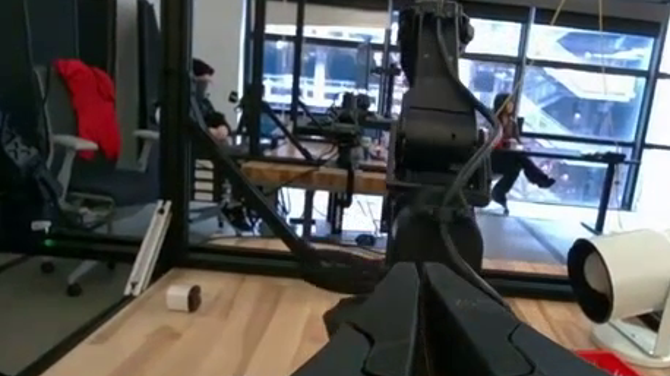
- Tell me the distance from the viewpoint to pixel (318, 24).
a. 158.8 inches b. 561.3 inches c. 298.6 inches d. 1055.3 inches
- a.
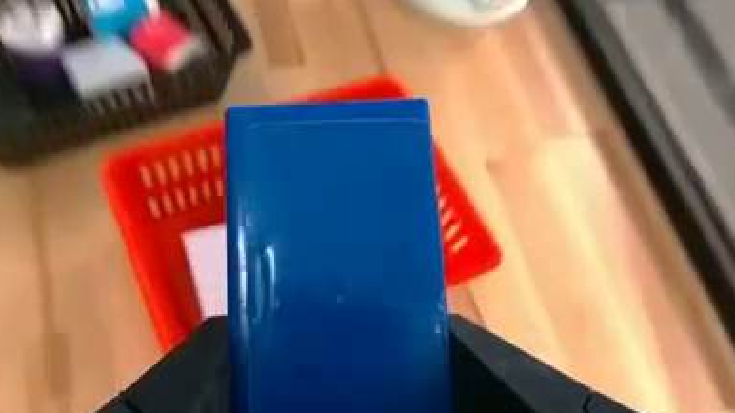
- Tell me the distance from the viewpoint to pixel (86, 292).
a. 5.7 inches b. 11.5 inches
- b.
